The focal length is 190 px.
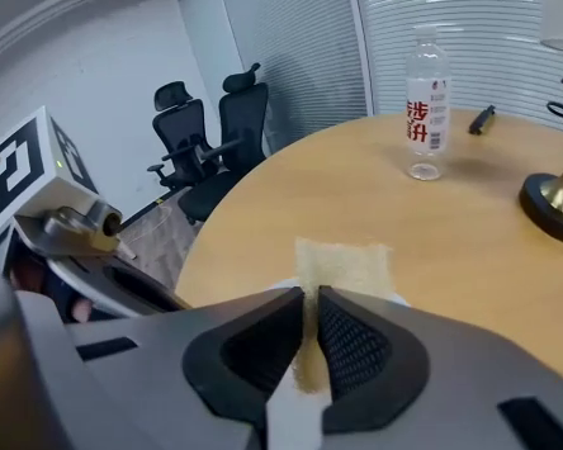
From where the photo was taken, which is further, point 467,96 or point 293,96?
point 293,96

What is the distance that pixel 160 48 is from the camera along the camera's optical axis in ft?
5.263

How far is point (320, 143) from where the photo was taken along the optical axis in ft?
1.643

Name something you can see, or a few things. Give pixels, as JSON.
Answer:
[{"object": "plate", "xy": [285, 431]}]

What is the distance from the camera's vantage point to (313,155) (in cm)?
45.2

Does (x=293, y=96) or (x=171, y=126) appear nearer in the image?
(x=293, y=96)

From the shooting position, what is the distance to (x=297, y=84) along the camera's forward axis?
3.348 feet

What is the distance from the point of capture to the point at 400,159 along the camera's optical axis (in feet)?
1.040

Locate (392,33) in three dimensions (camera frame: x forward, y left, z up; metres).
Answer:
(0.442, -0.409, 0.747)

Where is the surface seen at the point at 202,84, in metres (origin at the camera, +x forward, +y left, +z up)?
(2.050, 1.105, 1.762)

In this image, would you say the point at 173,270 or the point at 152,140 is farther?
the point at 152,140

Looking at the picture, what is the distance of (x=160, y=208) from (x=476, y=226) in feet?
10.105

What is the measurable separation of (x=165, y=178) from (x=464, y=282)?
2152mm

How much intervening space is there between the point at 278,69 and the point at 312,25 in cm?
41.9

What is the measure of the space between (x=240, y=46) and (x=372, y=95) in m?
1.213

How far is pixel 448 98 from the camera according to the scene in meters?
0.155

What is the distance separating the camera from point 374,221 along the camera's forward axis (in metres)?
0.235

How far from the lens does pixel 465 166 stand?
23.3 cm
